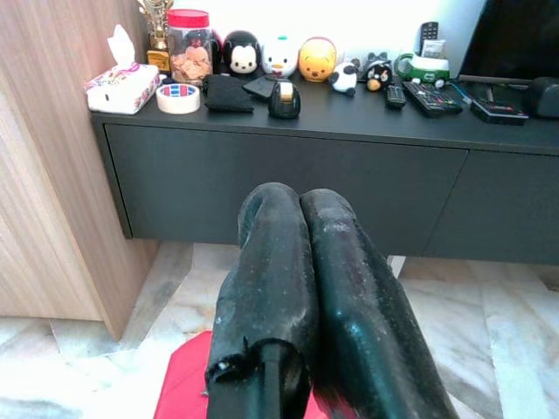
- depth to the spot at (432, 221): 33.4 inches.
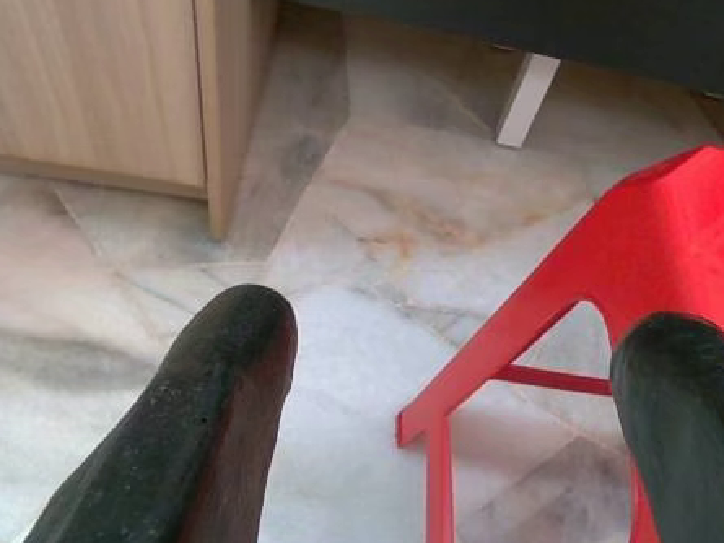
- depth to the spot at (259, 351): 3.4 inches.
